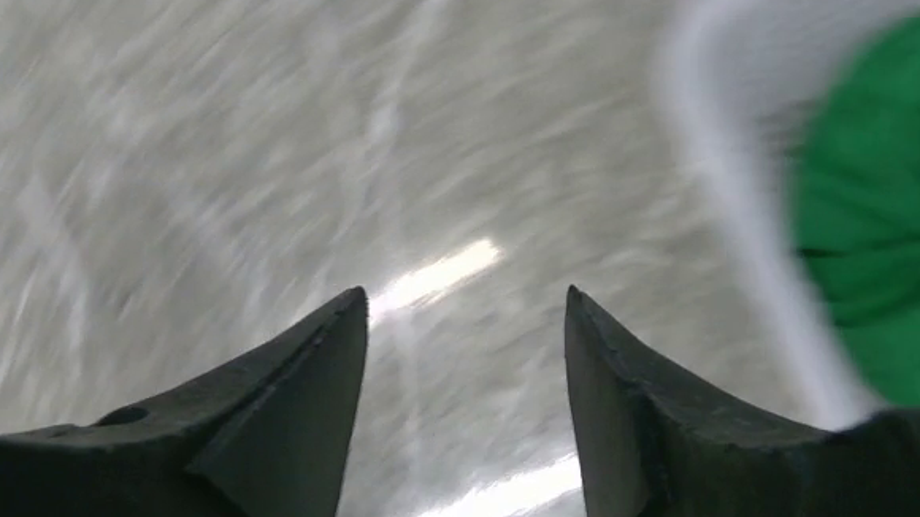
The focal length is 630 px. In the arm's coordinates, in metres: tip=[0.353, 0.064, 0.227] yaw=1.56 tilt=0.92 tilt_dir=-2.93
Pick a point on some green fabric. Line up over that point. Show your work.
Green fabric: pixel (887, 213)
Spot straight below the gripper: (585, 267)
Error right in the picture ~ 0.149 m
Error up in the picture ~ 0.029 m
Picture right, in the arm's axes = (cos(yaw), sin(yaw)) = (cos(1.56), sin(1.56)) = (0.011, 1.000)
Picture up, in the arm's axes = (-sin(yaw), cos(yaw)) = (-1.000, 0.011)
Move = error right * picture right + error up * picture up = 0.149 * (0.011, 1.000) + 0.029 * (-1.000, 0.011) = (-0.027, 0.149) m
Goal = tip + move = (0.353, 0.064) + (-0.027, 0.149) = (0.326, 0.213) m
Length of the move = sqrt((-0.027)**2 + 0.149**2) = 0.151 m
Lined up before moving (within 0.02 m)? 0.151 >= 0.02, so no
